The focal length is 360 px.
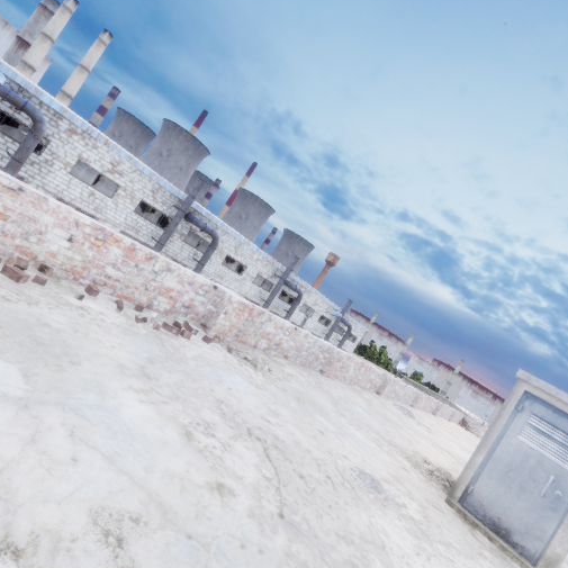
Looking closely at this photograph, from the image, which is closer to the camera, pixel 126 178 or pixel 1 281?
pixel 1 281

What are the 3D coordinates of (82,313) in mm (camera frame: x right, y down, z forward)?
(-2171, 312, 3857)

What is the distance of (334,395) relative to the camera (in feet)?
26.9

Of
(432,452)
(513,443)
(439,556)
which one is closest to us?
(439,556)

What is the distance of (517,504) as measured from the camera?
5.18m

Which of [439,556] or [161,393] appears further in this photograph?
[439,556]

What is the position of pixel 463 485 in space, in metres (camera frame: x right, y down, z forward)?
(2.70, 3.02, 5.56)

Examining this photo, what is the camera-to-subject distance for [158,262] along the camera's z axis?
528cm

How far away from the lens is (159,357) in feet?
13.2

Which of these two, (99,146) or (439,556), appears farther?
(99,146)

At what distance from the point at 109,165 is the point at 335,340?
1438 inches

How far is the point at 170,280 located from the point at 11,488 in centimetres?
410

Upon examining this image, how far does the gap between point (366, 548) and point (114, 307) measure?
12.4 ft

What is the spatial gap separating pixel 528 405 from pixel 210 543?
534cm

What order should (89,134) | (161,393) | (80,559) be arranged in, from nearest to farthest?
(80,559) → (161,393) → (89,134)

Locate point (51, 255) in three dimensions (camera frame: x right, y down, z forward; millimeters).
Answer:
(-2819, -342, 4300)

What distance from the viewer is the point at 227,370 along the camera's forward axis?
5.10 metres

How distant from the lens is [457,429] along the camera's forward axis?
21.4 m

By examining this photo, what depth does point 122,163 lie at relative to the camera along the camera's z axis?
22.5 m

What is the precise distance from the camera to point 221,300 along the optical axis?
640 cm

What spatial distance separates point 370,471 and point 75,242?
4772mm

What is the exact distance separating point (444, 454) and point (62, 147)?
76.4ft

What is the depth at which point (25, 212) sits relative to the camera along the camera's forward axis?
155 inches
